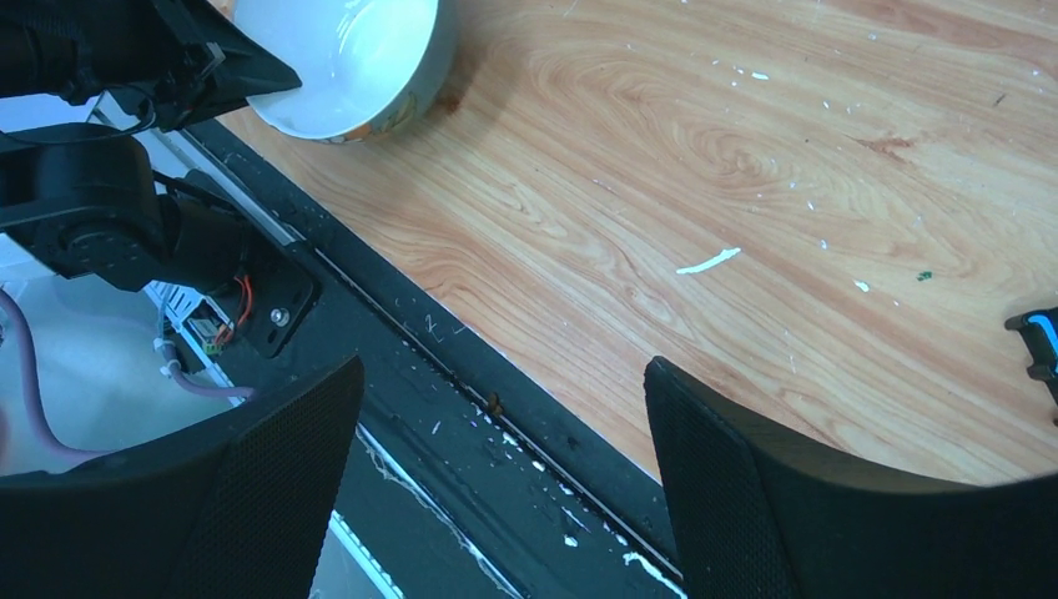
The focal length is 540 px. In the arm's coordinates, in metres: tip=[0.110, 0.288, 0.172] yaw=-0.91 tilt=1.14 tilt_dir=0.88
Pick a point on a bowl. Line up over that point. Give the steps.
Bowl: pixel (368, 49)
Spot straight below the gripper: (638, 393)
Gap right in the image ≈ -0.181 m
Gap up in the image ≈ 0.251 m
Image right, in the arm's axes = (cos(yaw), sin(yaw)) = (cos(-0.91), sin(-0.91)) = (0.614, -0.790)
Image up, in the arm's axes = (-sin(yaw), cos(yaw)) = (0.790, 0.614)
Move = gap right × image right + gap up × image up = -0.181 × (0.614, -0.790) + 0.251 × (0.790, 0.614) = (0.087, 0.297) m
Goal = tip + move = (0.110, 0.288) + (0.087, 0.297) = (0.197, 0.585) m
Distance to move = √(0.087² + 0.297²) = 0.309 m
Lined up before the move (within 0.02 m)? 0.309 ≥ 0.02, so no
